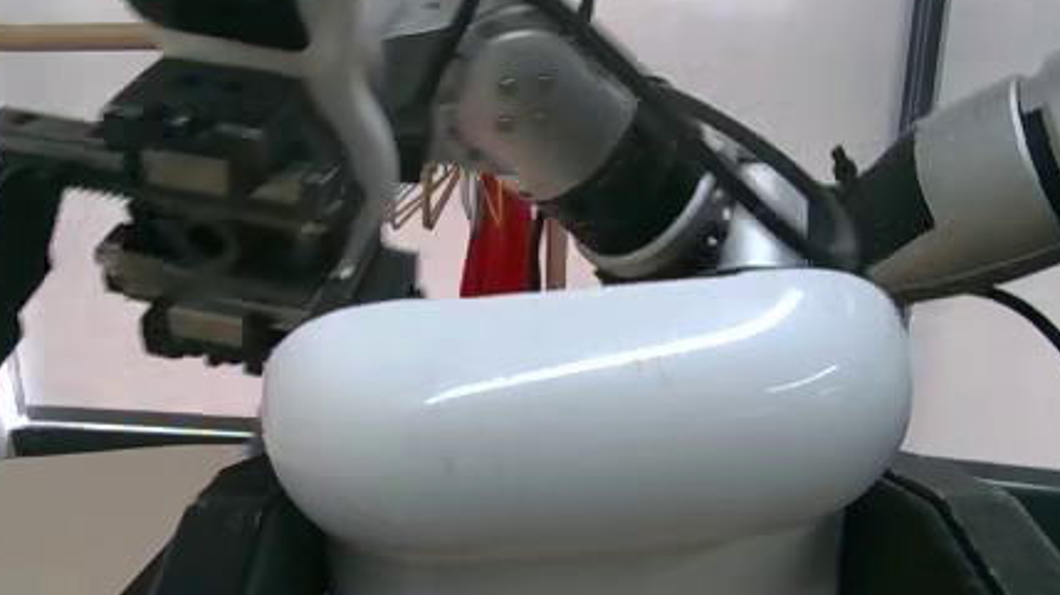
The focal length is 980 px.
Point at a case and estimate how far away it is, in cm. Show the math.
Pixel: (594, 443)
Opposite edges: (329, 536), (868, 488)
Apparent size = sqrt((868 - 329)**2 + (536 - 488)**2) = 541 px
Physical size ~ 4.5 cm
Depth = focal length * physical size / apparent size = 980 * 4.5 / 541 = 8.2 cm
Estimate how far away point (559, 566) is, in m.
0.086
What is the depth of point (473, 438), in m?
0.075
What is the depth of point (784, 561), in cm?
8.8
